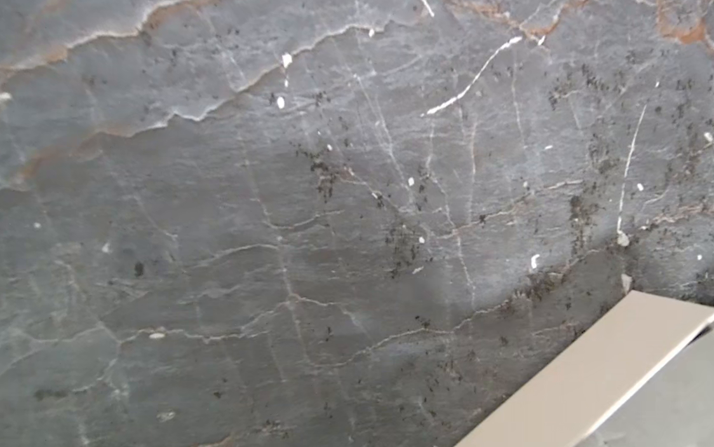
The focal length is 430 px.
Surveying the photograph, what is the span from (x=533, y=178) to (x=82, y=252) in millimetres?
115

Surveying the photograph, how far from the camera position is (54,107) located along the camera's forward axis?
11.1 centimetres

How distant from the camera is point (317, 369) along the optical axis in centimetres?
11.3

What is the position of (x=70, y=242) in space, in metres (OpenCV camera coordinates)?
(-0.066, 0.005, 0.111)

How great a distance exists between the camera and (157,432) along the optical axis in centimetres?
11.1

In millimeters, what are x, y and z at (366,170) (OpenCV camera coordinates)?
(3, -13, 114)

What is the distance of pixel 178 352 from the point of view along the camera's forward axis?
112mm

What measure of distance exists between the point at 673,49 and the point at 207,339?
15.1cm

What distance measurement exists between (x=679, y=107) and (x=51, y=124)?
0.543 ft

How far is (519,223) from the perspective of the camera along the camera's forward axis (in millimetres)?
115

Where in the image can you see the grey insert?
(665,421)

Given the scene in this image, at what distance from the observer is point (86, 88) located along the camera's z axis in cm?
11.2

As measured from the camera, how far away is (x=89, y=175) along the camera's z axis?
112 mm

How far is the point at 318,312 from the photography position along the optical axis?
0.113 meters

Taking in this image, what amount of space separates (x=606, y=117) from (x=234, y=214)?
105mm
